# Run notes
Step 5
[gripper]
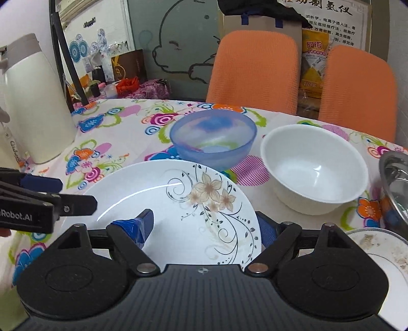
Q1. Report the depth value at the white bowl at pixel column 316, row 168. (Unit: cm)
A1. 20.2 cm

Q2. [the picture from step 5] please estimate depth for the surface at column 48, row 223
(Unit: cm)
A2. 9.4 cm

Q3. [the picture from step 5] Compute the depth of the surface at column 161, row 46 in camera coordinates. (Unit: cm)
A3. 126.8 cm

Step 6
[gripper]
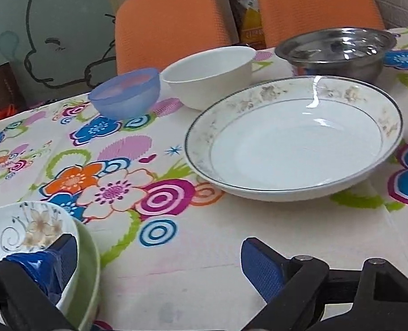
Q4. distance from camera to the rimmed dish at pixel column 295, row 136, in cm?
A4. 28.6 cm

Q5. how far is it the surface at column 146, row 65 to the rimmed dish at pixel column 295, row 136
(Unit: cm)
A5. 77.3 cm

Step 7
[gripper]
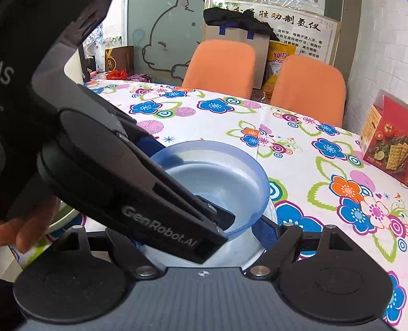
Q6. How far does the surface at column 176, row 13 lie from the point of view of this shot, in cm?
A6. 120.0 cm

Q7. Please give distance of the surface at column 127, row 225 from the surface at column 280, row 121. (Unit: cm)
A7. 42.3 cm

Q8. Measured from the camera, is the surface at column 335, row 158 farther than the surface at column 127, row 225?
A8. yes

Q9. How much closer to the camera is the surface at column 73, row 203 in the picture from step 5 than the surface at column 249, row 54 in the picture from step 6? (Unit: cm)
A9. 25.0 cm

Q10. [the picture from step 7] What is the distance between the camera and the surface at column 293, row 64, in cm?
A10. 76.1 cm

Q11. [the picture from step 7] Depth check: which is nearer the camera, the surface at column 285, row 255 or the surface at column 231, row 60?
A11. the surface at column 285, row 255

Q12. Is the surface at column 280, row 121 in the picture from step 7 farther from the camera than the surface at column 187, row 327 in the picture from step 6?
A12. yes

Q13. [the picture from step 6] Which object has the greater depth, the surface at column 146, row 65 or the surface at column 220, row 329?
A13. the surface at column 146, row 65

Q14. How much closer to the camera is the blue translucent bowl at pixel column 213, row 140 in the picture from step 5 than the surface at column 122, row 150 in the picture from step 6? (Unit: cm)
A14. 9.1 cm

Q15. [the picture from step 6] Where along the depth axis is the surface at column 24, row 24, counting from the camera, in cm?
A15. 143.3 cm

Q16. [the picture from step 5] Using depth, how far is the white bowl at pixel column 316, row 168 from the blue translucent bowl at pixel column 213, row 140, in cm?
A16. 14.1 cm

